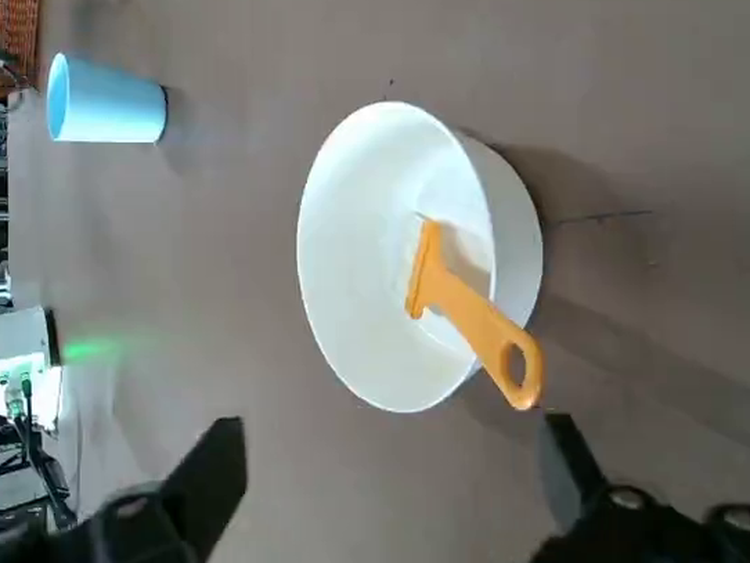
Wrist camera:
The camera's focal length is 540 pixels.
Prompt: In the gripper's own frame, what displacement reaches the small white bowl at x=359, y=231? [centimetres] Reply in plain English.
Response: In gripper coordinates, the offset from the fingertips to the small white bowl at x=359, y=231 is 2.4 centimetres left, 4.4 centimetres up and 10.4 centimetres forward.

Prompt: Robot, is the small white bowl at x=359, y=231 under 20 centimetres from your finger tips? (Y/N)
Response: Y

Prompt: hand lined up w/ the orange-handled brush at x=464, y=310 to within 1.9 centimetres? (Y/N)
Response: N

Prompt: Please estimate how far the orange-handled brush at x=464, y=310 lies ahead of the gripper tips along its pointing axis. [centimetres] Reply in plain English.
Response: The axial distance from the jaws to the orange-handled brush at x=464, y=310 is 2.6 centimetres.

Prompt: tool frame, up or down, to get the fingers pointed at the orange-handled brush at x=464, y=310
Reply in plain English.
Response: In the end effector's frame, the vertical direction toward the orange-handled brush at x=464, y=310 is up.

